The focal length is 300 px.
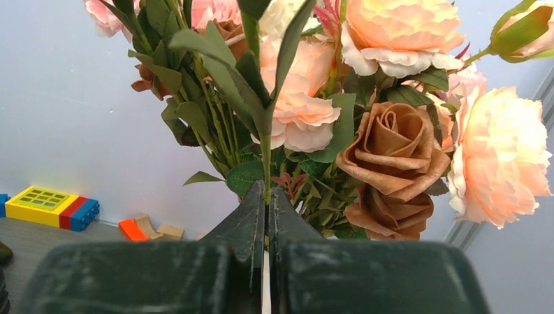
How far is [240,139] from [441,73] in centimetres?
13.3

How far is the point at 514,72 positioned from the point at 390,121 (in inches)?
19.79

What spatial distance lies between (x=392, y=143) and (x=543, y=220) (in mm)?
495

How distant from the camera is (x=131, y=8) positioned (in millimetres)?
147

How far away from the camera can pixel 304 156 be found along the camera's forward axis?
18.9 cm

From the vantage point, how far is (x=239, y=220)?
9.8 cm

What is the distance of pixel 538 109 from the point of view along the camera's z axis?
0.142m

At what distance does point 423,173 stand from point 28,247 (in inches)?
25.01

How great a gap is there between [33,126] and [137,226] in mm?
264

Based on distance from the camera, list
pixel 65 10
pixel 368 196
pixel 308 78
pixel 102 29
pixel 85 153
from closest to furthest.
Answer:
pixel 308 78, pixel 368 196, pixel 102 29, pixel 65 10, pixel 85 153

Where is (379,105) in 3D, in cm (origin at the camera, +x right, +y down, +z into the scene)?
(4.7, -2.3, 13.8)

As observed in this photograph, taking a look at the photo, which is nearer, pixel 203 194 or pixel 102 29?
pixel 102 29

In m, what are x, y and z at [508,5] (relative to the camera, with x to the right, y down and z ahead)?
(0.346, -0.227, 0.453)

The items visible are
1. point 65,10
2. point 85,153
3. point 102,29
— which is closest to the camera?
point 102,29

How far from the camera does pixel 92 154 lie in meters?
0.570

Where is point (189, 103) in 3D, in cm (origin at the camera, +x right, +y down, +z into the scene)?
(-5.3, -3.2, 18.4)

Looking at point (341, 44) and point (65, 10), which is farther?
point (65, 10)

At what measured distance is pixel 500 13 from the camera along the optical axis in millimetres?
458

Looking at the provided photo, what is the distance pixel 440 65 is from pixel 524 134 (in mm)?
48

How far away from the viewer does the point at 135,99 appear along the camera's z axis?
0.526 meters

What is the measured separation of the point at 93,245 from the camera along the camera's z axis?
34 millimetres

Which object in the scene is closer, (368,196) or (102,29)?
(368,196)

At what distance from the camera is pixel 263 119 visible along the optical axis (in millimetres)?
111
